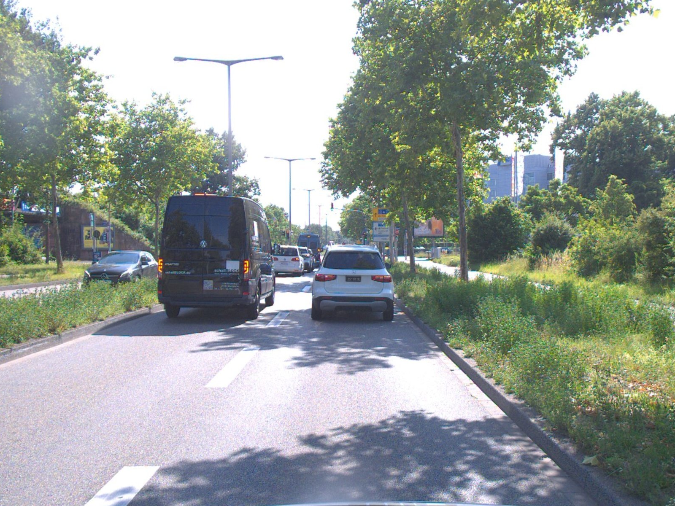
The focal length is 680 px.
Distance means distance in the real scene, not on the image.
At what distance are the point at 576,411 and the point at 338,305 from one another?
8947mm

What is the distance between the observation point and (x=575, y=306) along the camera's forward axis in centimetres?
1151

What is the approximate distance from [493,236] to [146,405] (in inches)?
1841

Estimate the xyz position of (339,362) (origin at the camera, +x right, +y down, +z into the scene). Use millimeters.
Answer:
(33, 1426, 9295)

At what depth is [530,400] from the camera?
6300mm

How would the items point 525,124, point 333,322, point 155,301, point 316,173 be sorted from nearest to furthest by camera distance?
point 333,322 → point 155,301 → point 525,124 → point 316,173

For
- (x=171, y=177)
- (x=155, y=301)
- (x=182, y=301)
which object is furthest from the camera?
(x=171, y=177)

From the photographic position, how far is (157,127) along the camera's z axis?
5310cm

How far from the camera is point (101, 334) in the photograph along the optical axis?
12.4 m

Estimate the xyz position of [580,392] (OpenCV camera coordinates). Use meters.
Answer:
(1.97, 1.08, 5.46)

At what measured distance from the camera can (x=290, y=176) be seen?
230ft

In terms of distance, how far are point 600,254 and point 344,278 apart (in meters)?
16.1

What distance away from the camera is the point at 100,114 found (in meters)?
35.5

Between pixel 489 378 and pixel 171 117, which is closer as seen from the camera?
pixel 489 378

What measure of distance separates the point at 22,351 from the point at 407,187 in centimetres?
2589

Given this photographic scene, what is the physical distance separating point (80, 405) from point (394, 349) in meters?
5.25

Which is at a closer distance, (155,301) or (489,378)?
(489,378)

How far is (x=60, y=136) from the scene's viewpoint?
1253 inches

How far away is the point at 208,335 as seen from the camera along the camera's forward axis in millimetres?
12281

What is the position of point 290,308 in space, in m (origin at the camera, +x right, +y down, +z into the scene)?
(-1.20, 1.38, 17.73)

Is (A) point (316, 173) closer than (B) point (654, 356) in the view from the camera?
No

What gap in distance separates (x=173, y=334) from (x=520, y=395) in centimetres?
751

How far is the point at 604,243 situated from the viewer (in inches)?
1071
